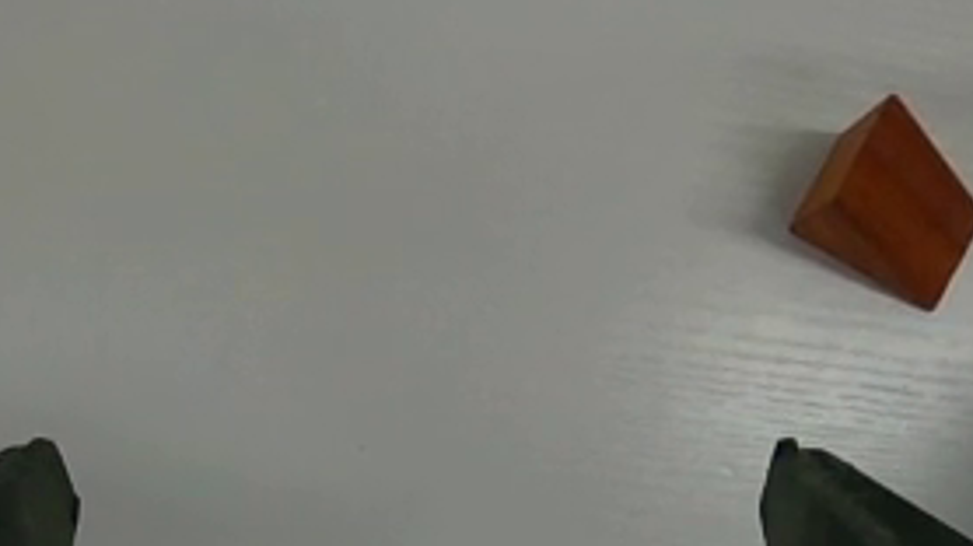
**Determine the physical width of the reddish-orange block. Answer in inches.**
approximately 1.3 in

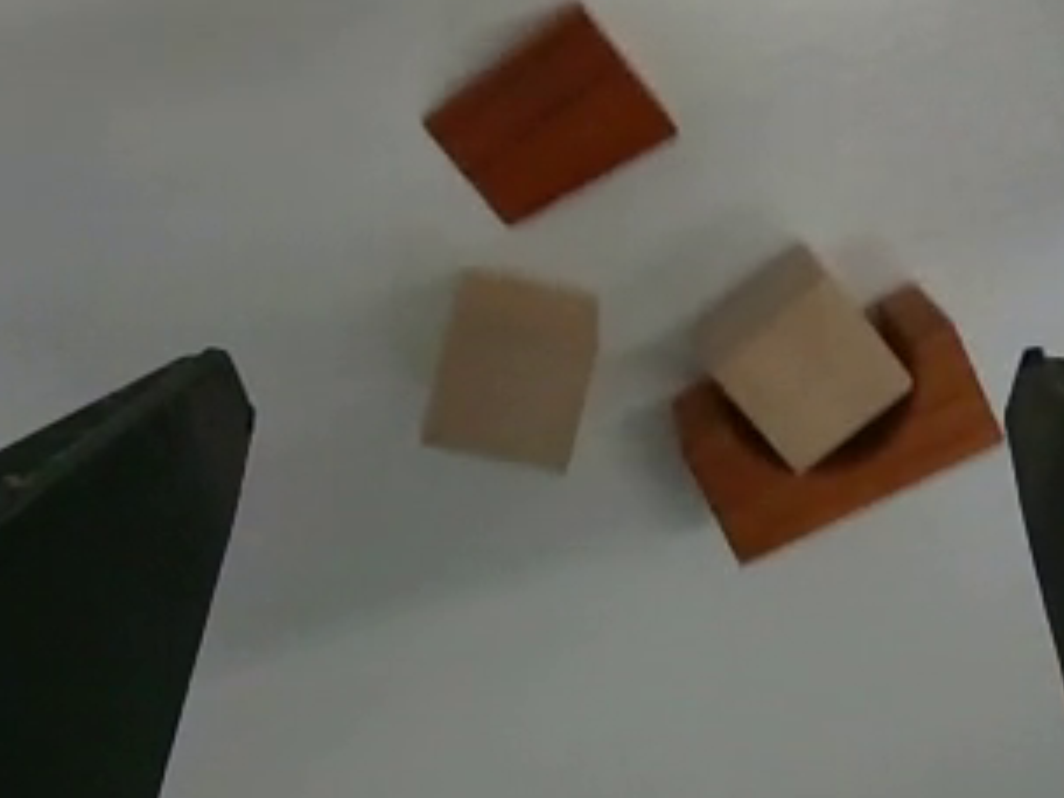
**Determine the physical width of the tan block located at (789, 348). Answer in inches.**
approximately 1.2 in

